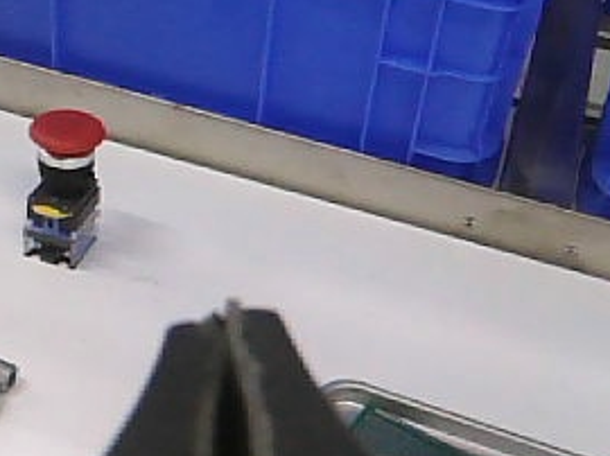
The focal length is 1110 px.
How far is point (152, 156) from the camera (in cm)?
69.0
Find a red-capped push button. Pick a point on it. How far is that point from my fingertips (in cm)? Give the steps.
Where the fingertips would meet: at (234, 401), depth: about 11.7 cm
Red-capped push button: at (68, 134), depth: about 55.9 cm
Forward = object depth - fingertip depth = 55.9 - 11.7 = 44.2 cm
Right of the fingertips: about -7.2 cm
Down from the fingertips: about -1.3 cm
Straight-line distance = sqrt(forward^2 + right^2 + down^2) = sqrt(44.2^2 + (-7.2)^2 + (-1.3)^2) = 44.8 cm
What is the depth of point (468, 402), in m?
0.529
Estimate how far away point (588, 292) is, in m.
0.615
